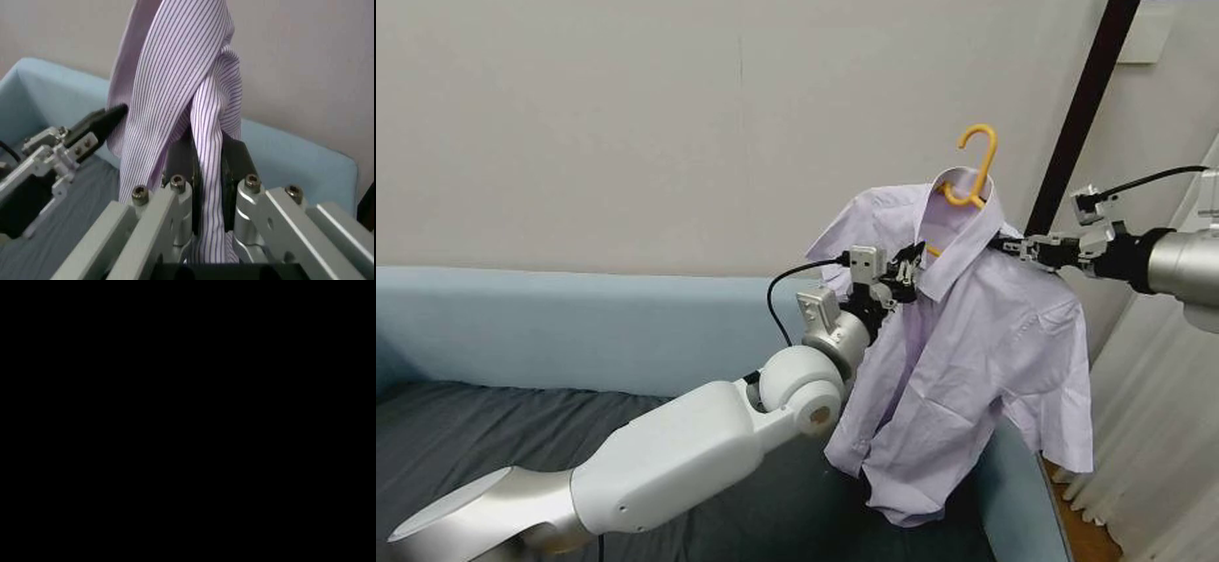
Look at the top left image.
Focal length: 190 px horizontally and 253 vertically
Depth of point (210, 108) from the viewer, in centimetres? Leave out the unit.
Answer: 11.8
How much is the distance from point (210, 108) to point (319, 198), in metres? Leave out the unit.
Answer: 0.556
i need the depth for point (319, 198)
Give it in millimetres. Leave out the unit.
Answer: 523
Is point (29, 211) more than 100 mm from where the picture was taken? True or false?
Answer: True
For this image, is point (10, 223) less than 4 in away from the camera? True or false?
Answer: False
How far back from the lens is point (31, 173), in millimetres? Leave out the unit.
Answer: 210
